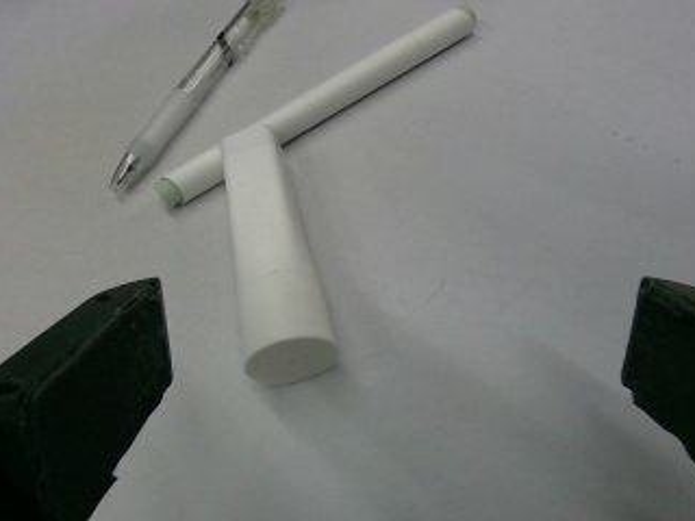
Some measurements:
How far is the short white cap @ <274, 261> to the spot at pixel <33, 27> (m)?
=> 0.300 metres
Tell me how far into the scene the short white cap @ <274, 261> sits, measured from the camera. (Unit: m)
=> 0.130 metres
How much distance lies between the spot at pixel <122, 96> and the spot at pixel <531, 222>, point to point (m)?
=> 0.204 metres
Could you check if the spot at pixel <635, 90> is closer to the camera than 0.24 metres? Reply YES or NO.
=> YES
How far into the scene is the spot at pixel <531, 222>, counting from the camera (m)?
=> 0.144 metres
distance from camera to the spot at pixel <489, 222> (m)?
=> 0.147 metres
